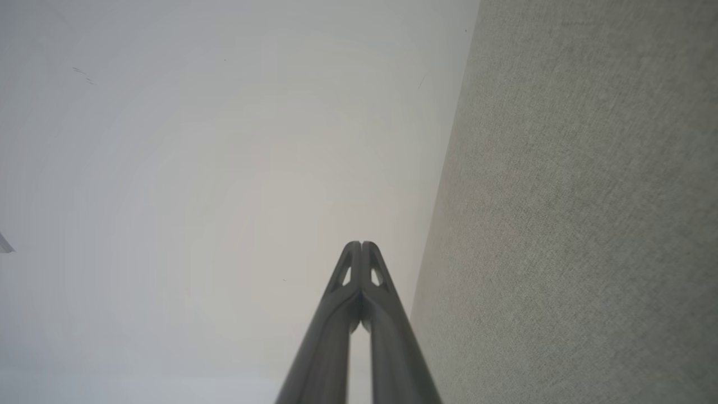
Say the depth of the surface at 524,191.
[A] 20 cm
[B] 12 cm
[A] 20 cm
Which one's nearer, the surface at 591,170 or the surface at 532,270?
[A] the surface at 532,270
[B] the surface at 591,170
[B] the surface at 591,170
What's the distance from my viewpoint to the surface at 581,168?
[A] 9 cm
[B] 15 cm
[B] 15 cm
